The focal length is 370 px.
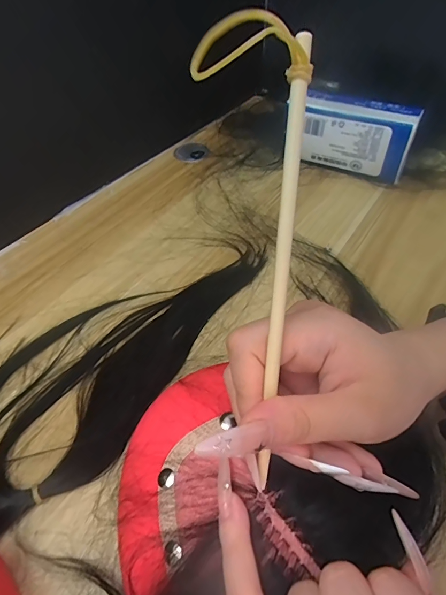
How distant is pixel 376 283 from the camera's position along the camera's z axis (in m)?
0.426

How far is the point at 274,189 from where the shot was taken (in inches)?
21.17

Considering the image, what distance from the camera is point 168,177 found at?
56.1 cm

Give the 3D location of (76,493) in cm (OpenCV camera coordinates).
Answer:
(-11.2, 14.9, 28.5)

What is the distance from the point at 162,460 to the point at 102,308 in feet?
0.814

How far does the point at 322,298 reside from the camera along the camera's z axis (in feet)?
1.306

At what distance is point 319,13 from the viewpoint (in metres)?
0.506

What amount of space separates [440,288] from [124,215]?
1.356 feet

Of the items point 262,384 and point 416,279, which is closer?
point 262,384

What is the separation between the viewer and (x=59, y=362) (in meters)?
0.362

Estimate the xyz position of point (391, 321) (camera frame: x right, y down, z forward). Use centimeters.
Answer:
(17.0, 2.4, 37.8)

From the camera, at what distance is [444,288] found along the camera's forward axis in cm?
43.0

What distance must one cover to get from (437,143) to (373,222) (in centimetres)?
18.4

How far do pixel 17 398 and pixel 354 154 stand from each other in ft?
1.688

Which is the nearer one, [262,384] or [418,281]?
[262,384]

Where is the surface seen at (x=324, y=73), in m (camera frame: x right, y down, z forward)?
(0.185, -0.408, 0.678)

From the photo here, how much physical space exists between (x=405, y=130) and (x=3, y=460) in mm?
576

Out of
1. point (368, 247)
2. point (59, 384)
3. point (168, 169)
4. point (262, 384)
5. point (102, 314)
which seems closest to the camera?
point (262, 384)

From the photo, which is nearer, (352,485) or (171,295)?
(352,485)

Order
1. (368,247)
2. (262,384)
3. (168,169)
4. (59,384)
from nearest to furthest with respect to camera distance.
(262,384) → (59,384) → (368,247) → (168,169)

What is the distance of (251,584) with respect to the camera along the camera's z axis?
0.147m

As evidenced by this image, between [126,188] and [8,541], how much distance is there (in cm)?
45.5

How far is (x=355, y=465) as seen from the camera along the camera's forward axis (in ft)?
0.563
